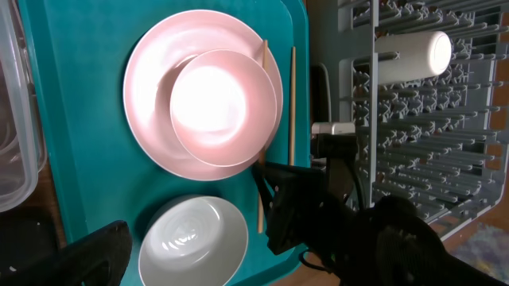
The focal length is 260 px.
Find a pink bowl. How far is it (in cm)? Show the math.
Pixel: (223, 106)
Edge pixels: (175, 84), (270, 131)
Span in pixels = √((270 - 175)² + (131 - 84)²) = 106 px
Real span ≈ 11.6 cm
Depth = focal length × real span / span in pixels = 260 × 11.6 / 106 = 28.5 cm
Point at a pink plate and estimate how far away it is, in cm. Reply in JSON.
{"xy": [195, 32], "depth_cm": 28.0}
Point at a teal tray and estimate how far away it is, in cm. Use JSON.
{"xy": [83, 32], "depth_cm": 23.7}
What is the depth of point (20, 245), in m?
0.233
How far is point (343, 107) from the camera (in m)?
0.347
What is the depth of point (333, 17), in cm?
33.8
